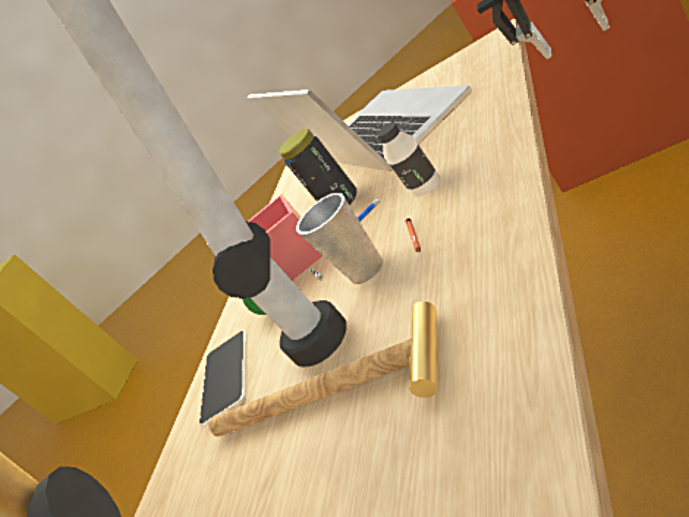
Tell me which of the laptop at (345, 145) and the phone at (225, 378) sits nearer to the lens. Reply in plain English.
Answer:
The phone is the nearer one.
In terms of depth, which comes first from the camera: the surface at (182, 191) or the cup at (340, 237)? Reply in plain English.
Answer:
The surface at (182, 191), I think.
Of the jar at (315, 167) and the surface at (418, 359), which sits deeper in the scene? Reply in plain English.
Answer:
It would be the jar at (315, 167).
Please report the distance between the lens and the surface at (115, 484). Measure in cm. Reply in plain English.
Answer:
244.2cm, roughly.
Need depth of the surface at (273, 314) from the camera. Measure in cm. Reply in plain English.
Answer:
The camera is 72.7cm from the surface at (273, 314).
Tell me the distance between the laptop at (345, 145) and the cup at (340, 237). Measure in cm. Reply in plain English.
Answer:
~32.2cm
